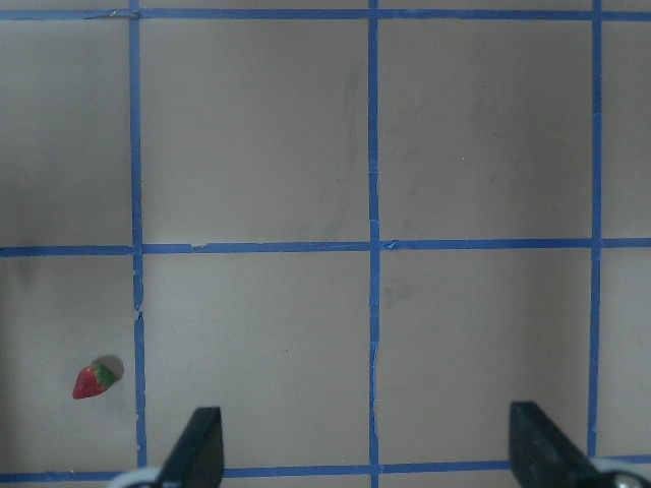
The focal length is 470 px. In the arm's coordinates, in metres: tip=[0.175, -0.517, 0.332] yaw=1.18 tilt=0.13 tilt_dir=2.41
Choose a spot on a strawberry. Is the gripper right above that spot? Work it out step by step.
Strawberry: pixel (96, 376)
Where the gripper would land: (328, 308)
Offset right in the image ≈ -0.233 m
Offset up in the image ≈ -0.061 m
Image right, in the arm's axes = (cos(yaw), sin(yaw)) = (cos(1.18), sin(1.18)) = (0.381, 0.925)
Image up, in the arm's axes = (-sin(yaw), cos(yaw)) = (-0.925, 0.381)
Move = offset right × image right + offset up × image up = -0.233 × (0.381, 0.925) + (-0.061) × (-0.925, 0.381) = (-0.032, -0.239) m
New position = tip + move = (0.175, -0.517) + (-0.032, -0.239) = (0.143, -0.756) m
Length of the move = √((-0.032)² + (-0.239)²) = 0.241 m
Lined up (within 0.02 m)? 0.241 ≥ 0.02, so no
